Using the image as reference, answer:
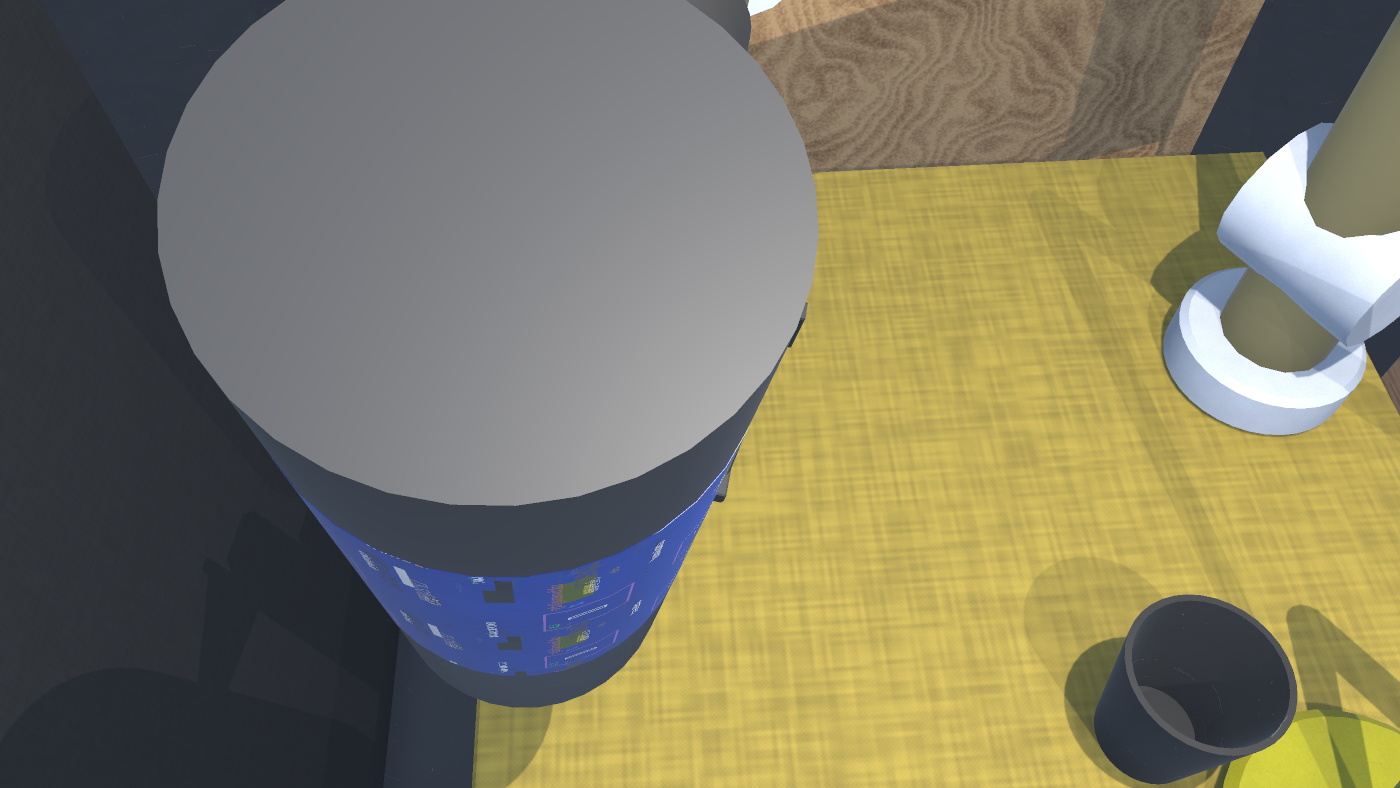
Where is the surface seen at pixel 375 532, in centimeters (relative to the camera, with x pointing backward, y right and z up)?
(-15.4, -4.6, -2.0)

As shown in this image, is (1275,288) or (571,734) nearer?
(571,734)

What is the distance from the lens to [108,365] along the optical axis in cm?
66.9

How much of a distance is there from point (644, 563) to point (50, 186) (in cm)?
57.6

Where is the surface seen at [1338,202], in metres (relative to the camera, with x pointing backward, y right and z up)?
(-0.511, 0.302, 0.091)

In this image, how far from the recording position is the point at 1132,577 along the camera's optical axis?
570mm

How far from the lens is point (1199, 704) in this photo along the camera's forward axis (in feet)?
1.687

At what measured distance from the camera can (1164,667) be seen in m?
0.517

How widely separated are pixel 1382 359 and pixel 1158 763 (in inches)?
53.44

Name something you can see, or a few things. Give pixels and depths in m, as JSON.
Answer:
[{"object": "cup", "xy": [1193, 691], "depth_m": 0.515}]

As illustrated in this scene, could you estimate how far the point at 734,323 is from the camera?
14.4cm

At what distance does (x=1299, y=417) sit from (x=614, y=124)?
56.8 centimetres

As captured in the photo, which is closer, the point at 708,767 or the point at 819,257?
the point at 708,767

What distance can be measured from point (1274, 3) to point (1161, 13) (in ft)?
5.103

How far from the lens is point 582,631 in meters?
0.229

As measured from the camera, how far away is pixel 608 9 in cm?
16.1

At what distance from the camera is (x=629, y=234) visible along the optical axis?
147 millimetres

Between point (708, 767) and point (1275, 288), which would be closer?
point (708, 767)
